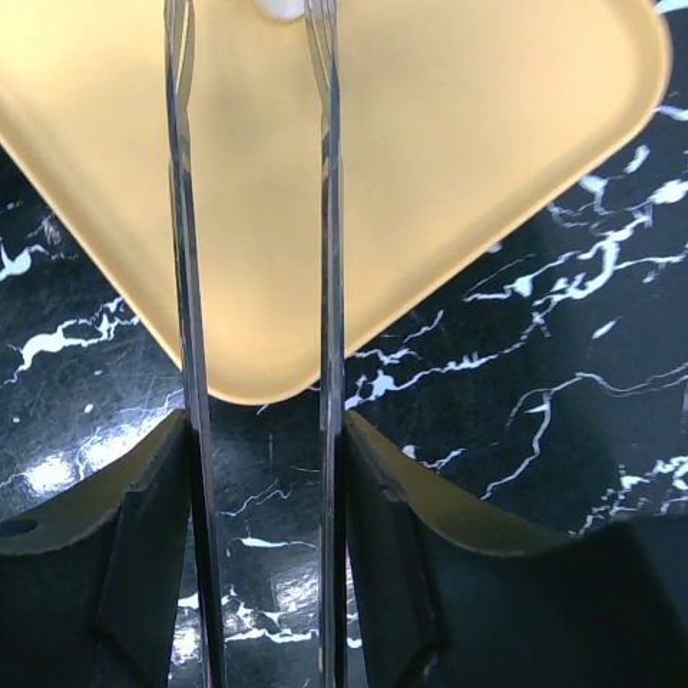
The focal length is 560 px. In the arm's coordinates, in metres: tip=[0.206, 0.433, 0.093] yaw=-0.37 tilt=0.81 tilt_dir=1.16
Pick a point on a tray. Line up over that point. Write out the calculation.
Tray: pixel (483, 103)
Where the gripper would land: (260, 389)
Error right in the image: about 0.088 m
Error up in the image: about 0.110 m
Image right, in the arm's axes = (cos(yaw), sin(yaw)) = (cos(-0.37), sin(-0.37)) = (0.932, -0.362)
Image up, in the arm's axes = (-sin(yaw), cos(yaw)) = (0.362, 0.932)
Move = error right * image right + error up * image up = 0.088 * (0.932, -0.362) + 0.110 * (0.362, 0.932) = (0.122, 0.071) m
Target = tip + move = (0.206, 0.433) + (0.122, 0.071) = (0.328, 0.504) m
Length of the move = sqrt(0.122^2 + 0.071^2) = 0.141 m
Lined up before the move (within 0.02 m)? 0.141 >= 0.02, so no
